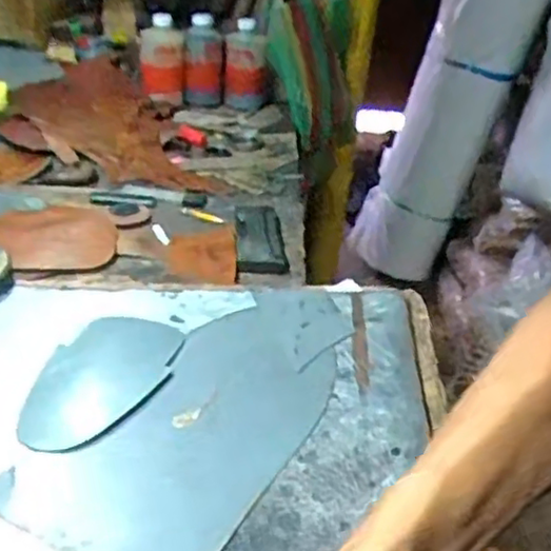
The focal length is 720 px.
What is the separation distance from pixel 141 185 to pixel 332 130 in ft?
1.895

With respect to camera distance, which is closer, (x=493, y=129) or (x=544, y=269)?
(x=544, y=269)

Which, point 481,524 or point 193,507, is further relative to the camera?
point 193,507

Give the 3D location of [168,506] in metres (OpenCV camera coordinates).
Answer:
(-0.073, 0.156, 0.491)

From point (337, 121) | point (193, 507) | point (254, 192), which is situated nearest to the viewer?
point (193, 507)

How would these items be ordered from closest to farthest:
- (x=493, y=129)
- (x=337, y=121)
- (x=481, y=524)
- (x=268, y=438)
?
(x=481, y=524) < (x=268, y=438) < (x=337, y=121) < (x=493, y=129)

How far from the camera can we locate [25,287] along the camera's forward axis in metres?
0.708

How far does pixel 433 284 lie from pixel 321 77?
1243mm

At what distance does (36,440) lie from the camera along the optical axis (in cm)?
53.7

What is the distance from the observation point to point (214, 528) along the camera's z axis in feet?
1.574

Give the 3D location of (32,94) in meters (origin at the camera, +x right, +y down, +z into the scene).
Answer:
(-0.388, -0.289, 1.162)

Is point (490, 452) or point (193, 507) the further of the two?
point (193, 507)

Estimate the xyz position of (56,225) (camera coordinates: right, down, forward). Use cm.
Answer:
(-24.8, -5.6, 82.3)

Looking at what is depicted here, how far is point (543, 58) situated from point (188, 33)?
1380 mm

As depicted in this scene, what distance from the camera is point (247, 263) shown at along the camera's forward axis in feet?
2.578

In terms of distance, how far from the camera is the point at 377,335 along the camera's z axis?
0.652 metres

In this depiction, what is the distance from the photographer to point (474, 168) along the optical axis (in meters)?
2.425

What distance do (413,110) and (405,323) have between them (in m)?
1.833

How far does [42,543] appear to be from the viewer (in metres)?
0.465

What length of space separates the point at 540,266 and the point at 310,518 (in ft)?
5.302

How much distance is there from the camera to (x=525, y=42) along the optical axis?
85.79 inches

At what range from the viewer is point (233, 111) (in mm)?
1298

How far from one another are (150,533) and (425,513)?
0.725 ft
